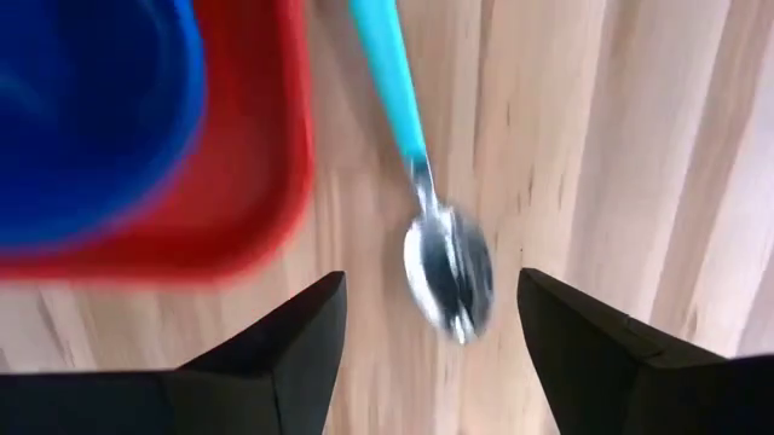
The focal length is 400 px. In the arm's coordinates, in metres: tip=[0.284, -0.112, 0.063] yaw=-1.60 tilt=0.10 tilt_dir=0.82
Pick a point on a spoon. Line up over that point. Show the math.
Spoon: pixel (448, 264)
Spot straight below the gripper: (428, 214)
Error right in the image ~ 0.010 m
Error up in the image ~ -0.023 m
Image right, in the arm's axes = (cos(yaw), sin(yaw)) = (cos(-1.60), sin(-1.60)) = (-0.029, -1.000)
Image up, in the arm's axes = (-sin(yaw), cos(yaw)) = (1.000, -0.029)
Move = error right * image right + error up * image up = 0.010 * (-0.029, -1.000) + (-0.023) * (1.000, -0.029) = (-0.023, -0.009) m
Target = tip + move = (0.284, -0.112) + (-0.023, -0.009) = (0.261, -0.121) m
Distance to move = sqrt((-0.023)**2 + (-0.009)**2) = 0.025 m
Already lined up (within 0.02 m)? 0.025 >= 0.02, so no
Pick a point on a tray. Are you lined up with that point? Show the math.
Tray: pixel (213, 227)
Spot straight below the gripper: (428, 214)
Error right in the image ~ -0.100 m
Error up in the image ~ -0.008 m
Image right, in the arm's axes = (cos(yaw), sin(yaw)) = (cos(-1.60), sin(-1.60)) = (-0.029, -1.000)
Image up, in the arm's axes = (-sin(yaw), cos(yaw)) = (1.000, -0.029)
Move = error right * image right + error up * image up = -0.100 * (-0.029, -1.000) + (-0.008) * (1.000, -0.029) = (-0.005, 0.100) m
Target = tip + move = (0.284, -0.112) + (-0.005, 0.100) = (0.279, -0.012) m
Distance to move = sqrt((-0.005)**2 + 0.100**2) = 0.100 m
Lined up (within 0.02 m)? 0.100 >= 0.02, so no
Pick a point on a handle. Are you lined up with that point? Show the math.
Handle: pixel (375, 25)
Spot straight below the gripper: (428, 214)
Error right in the image ~ -0.022 m
Error up in the image ~ 0.075 m
Image right, in the arm's axes = (cos(yaw), sin(yaw)) = (cos(-1.60), sin(-1.60)) = (-0.029, -1.000)
Image up, in the arm's axes = (-sin(yaw), cos(yaw)) = (1.000, -0.029)
Move = error right * image right + error up * image up = -0.022 * (-0.029, -1.000) + 0.075 * (1.000, -0.029) = (0.076, 0.020) m
Target = tip + move = (0.284, -0.112) + (0.076, 0.020) = (0.360, -0.092) m
Distance to move = sqrt(0.076**2 + 0.020**2) = 0.079 m
Lined up (within 0.02 m)? 0.079 >= 0.02, so no
